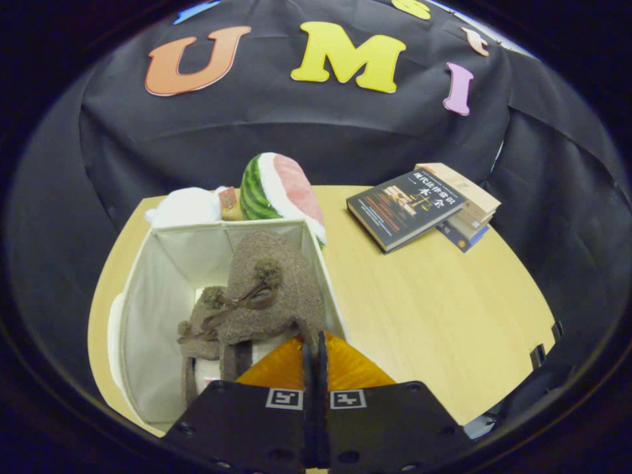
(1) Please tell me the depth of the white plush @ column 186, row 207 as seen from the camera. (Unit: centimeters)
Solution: Approximately 32.8 cm
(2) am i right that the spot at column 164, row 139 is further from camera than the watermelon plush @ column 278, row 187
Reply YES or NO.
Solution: YES
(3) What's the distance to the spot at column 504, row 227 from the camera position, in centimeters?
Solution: Approximately 74.5 cm
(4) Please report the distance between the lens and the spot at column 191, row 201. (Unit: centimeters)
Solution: Approximately 34.1 cm
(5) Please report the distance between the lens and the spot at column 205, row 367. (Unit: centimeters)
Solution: Approximately 19.9 cm
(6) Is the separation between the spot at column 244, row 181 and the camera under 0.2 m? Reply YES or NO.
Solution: NO
